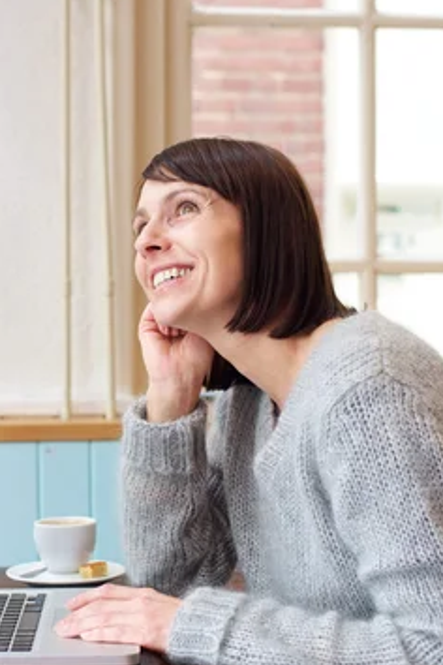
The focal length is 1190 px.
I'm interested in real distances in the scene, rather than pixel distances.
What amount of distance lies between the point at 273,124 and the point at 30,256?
0.62 metres

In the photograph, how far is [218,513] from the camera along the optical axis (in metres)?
1.56

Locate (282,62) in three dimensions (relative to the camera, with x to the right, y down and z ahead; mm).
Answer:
(128, -567, 2518)

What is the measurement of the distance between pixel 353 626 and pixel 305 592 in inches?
6.6

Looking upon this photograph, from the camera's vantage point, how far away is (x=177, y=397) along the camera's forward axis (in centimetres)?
153

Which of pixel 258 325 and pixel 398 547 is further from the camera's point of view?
pixel 258 325

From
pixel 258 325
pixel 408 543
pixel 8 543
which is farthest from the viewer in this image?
pixel 8 543

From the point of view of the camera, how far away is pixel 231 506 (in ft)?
4.82

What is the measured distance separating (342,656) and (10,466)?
47.9 inches

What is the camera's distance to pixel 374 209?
8.21 feet

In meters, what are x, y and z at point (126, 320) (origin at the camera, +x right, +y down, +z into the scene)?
(-0.19, -0.02, 2.34)

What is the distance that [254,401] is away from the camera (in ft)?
4.99

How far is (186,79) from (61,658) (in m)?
1.57

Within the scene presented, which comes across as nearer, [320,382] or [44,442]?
[320,382]

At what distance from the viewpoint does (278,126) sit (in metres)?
2.55

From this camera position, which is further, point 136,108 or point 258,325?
point 136,108

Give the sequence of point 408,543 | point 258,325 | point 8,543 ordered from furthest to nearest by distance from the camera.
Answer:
point 8,543 → point 258,325 → point 408,543

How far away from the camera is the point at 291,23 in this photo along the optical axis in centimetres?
248

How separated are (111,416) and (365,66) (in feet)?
2.96

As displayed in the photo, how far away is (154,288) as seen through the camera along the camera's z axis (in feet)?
4.64

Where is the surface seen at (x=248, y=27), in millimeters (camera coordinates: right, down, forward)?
(56, -634, 2485)

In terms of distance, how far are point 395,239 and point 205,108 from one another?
48 centimetres

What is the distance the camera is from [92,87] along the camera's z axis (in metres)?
2.30
